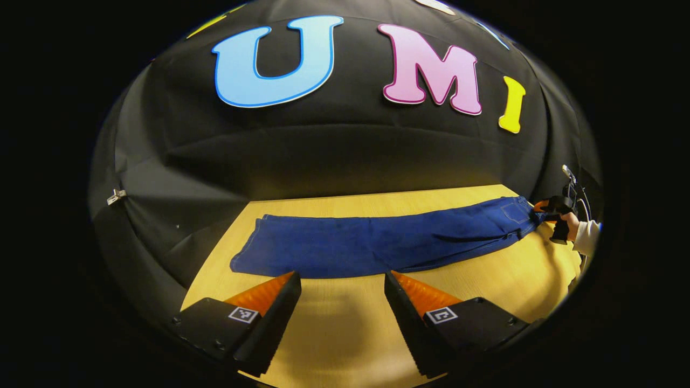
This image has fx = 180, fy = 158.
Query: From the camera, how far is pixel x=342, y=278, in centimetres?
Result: 27.9 centimetres
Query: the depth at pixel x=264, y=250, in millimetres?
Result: 340 millimetres
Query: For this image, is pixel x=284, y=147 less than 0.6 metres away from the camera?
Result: Yep
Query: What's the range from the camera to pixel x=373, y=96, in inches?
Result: 12.7 inches
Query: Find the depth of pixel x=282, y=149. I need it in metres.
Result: 0.394 metres
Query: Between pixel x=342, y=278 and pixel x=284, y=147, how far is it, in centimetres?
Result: 35.7 centimetres
